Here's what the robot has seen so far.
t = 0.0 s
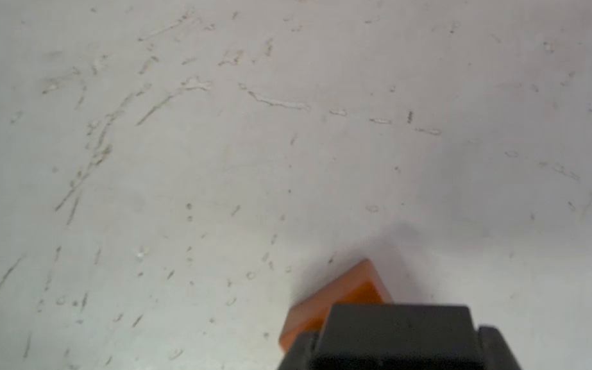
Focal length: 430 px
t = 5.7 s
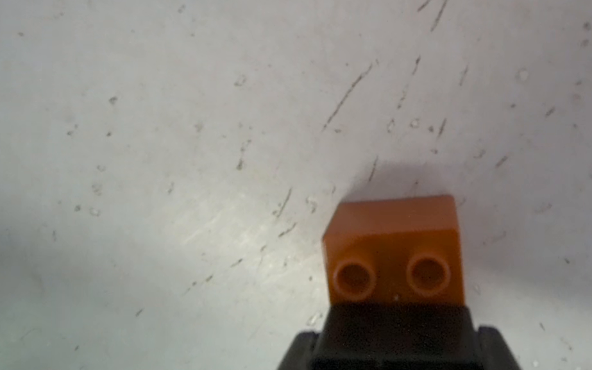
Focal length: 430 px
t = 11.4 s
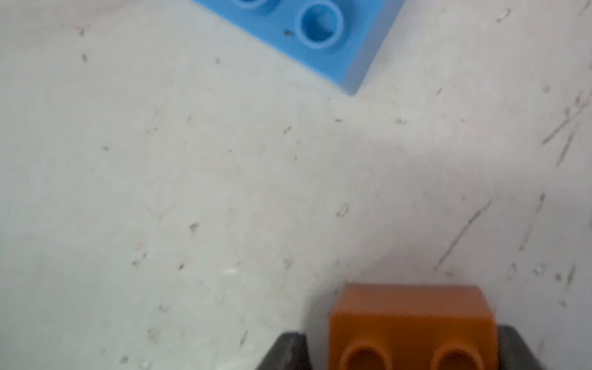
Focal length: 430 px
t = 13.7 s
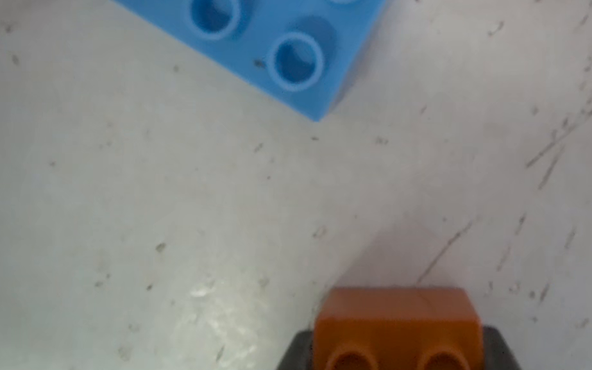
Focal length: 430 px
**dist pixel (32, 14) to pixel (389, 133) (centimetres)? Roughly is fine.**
8

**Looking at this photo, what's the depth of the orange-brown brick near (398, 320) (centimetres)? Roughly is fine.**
8

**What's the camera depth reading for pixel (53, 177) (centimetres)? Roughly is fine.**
11

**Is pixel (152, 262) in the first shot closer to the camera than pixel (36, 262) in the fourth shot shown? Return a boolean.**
false

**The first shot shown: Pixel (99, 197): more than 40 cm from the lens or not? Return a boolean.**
false

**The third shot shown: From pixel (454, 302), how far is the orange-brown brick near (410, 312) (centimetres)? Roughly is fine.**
1

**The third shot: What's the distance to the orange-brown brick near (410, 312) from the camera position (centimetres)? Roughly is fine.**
8

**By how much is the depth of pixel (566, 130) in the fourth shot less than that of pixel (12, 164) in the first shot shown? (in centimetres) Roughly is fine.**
7

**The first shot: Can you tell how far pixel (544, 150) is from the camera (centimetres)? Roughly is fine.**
14

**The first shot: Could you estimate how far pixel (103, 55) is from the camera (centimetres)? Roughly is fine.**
15

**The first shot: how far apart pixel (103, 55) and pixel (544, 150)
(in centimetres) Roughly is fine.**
15

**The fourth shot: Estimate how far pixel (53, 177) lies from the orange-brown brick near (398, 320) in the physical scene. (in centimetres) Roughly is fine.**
8

